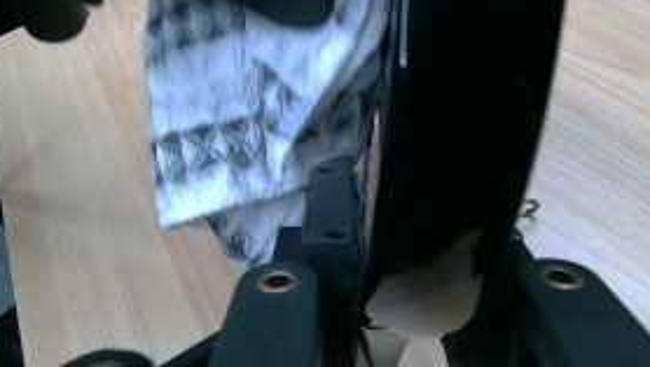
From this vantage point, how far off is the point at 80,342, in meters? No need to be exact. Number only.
0.26
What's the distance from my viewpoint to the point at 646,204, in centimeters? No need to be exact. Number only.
23
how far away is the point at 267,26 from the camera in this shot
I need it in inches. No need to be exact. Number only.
5
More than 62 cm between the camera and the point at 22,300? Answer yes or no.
No.
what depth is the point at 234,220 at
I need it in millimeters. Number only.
157
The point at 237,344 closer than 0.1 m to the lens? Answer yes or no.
Yes.
